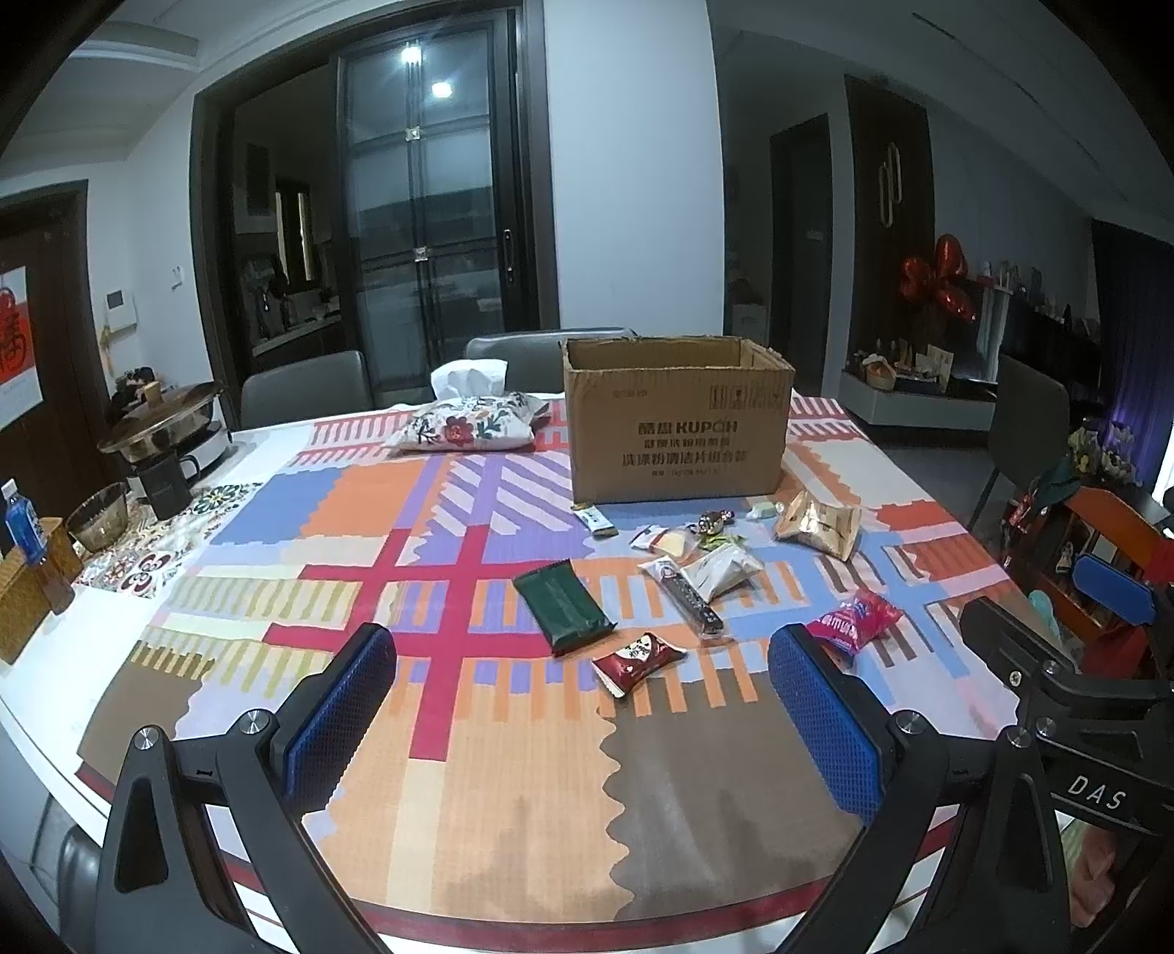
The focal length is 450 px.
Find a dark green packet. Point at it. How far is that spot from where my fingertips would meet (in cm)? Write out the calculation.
Where the fingertips would meet: pixel (581, 616), depth ≈ 13.1 cm
Dark green packet: pixel (572, 621), depth ≈ 33.0 cm
Forward = object depth - fingertip depth = 33.0 - 13.1 = 19.9 cm
Right of the fingertips ≈ -0.7 cm
Down from the fingertips ≈ 5.7 cm
Total distance = √(forward² + right² + down²) = √(19.9² + (-0.7)² + 5.7²) = 20.7 cm
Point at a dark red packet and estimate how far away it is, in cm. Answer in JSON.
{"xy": [621, 671], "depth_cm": 28.1}
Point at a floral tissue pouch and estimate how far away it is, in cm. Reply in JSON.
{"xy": [458, 422], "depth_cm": 60.8}
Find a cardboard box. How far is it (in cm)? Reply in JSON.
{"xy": [666, 419], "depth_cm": 43.6}
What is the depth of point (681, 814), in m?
0.20
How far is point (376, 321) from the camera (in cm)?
156.9
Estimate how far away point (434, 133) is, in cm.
119.5
